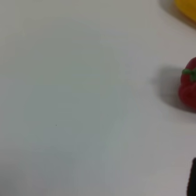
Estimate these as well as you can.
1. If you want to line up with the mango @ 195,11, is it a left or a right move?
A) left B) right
B)
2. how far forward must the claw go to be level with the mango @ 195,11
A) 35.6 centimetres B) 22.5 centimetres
A)
